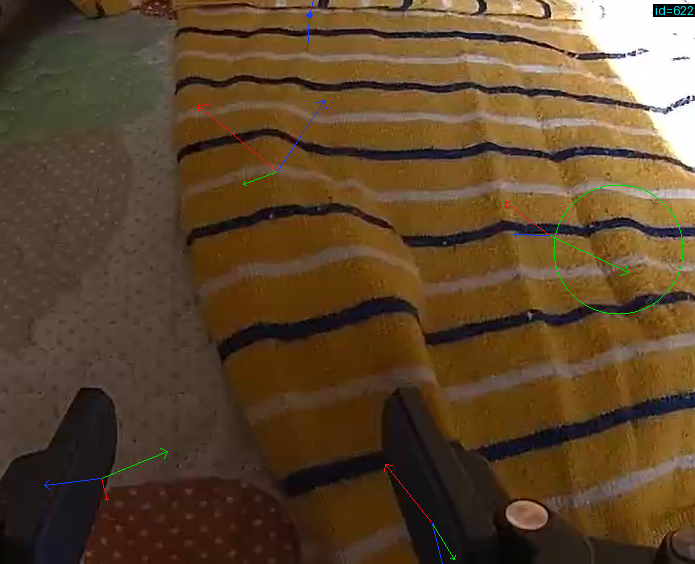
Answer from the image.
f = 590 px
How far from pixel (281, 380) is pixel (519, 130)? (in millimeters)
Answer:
I get 155 mm.
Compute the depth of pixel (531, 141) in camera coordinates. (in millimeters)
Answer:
Roughly 239 mm from the viewpoint.
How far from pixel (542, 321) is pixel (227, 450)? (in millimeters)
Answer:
Somewhere around 104 mm.
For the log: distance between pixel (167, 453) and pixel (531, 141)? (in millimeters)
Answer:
189 mm or so.
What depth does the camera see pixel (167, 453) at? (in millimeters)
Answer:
The depth is 153 mm.
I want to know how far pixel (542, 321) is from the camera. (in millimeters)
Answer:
Roughly 180 mm.
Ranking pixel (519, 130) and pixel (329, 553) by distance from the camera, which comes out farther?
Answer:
Pixel (519, 130), it's more distant.
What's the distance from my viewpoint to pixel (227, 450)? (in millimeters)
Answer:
Its depth is about 158 mm.
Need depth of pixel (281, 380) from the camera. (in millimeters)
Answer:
Estimated at 153 mm.
